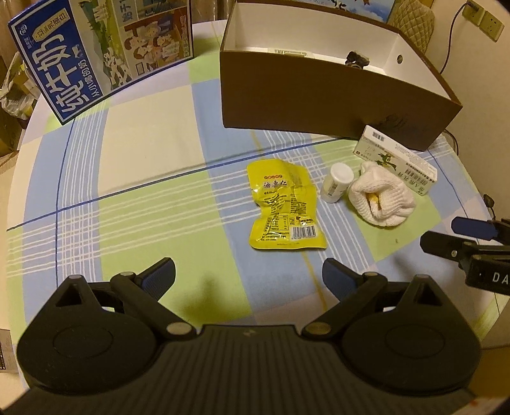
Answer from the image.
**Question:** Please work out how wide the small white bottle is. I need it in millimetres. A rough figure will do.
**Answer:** 26

